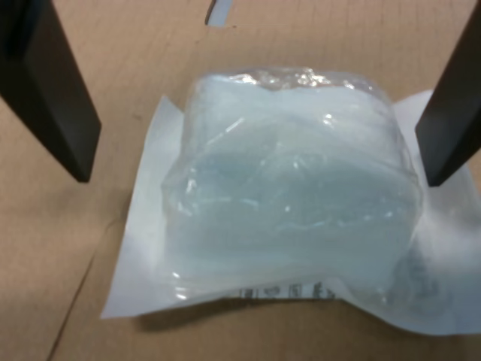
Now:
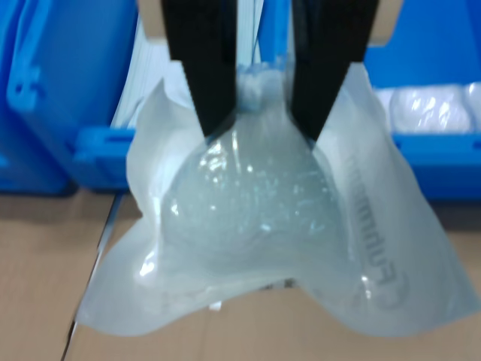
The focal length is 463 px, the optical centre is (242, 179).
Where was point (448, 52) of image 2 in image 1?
out of view
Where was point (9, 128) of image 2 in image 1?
out of view
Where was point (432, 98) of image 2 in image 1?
out of view
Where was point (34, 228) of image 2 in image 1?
out of view
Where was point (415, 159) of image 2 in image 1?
out of view
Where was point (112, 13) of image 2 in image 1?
out of view
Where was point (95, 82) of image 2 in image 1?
out of view
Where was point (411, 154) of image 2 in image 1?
out of view
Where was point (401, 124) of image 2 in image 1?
out of view
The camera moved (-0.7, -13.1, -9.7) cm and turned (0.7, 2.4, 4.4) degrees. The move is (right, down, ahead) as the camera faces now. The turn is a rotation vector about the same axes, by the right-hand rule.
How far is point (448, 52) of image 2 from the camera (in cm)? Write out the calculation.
Same point in image 1: out of view, so can't triangulate
Depth ≈ 36.8 cm
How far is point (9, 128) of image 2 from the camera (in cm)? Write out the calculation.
Same point in image 1: out of view, so can't triangulate
Depth ≈ 26.0 cm
